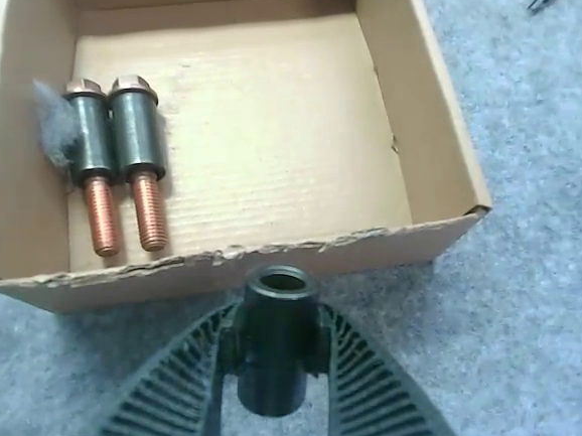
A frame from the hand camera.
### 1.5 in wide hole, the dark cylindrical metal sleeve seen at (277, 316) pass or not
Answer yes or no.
yes

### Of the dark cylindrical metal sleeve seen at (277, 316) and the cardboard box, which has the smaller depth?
the dark cylindrical metal sleeve

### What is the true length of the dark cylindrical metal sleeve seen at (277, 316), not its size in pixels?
1.6 in

